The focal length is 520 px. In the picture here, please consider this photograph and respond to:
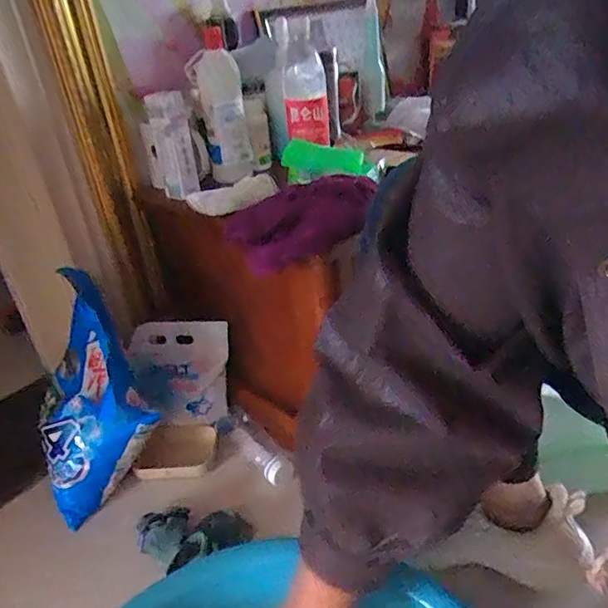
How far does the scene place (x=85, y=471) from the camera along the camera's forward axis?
72.7 cm

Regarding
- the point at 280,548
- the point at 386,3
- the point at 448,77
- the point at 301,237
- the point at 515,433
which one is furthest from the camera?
the point at 386,3

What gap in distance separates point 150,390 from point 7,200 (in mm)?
395

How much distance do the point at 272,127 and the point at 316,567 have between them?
64.9cm

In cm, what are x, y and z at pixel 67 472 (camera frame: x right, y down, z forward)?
(-33.1, 23.6, 72.9)

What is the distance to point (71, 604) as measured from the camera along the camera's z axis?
2.244 ft

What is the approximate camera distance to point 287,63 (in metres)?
0.749

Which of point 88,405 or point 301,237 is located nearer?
point 301,237

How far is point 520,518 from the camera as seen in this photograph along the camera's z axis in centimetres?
57.7

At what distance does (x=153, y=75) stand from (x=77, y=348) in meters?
0.491

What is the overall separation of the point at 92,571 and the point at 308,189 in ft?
1.941

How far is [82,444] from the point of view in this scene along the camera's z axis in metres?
0.720

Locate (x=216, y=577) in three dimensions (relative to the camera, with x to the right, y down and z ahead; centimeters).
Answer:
(-8.3, 26.0, 49.4)

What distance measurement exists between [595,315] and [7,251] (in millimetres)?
1012

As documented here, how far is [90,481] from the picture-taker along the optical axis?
0.735 m

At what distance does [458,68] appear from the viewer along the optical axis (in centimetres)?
21.3

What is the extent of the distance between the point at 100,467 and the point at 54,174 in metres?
0.463

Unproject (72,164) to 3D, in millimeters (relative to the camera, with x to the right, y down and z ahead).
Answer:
(-366, -220, 822)

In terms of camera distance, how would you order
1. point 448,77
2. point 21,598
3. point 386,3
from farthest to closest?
point 386,3
point 21,598
point 448,77

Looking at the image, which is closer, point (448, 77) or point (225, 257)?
point (448, 77)

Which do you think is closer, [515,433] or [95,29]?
[515,433]

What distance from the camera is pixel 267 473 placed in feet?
2.441

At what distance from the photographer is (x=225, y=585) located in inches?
19.67
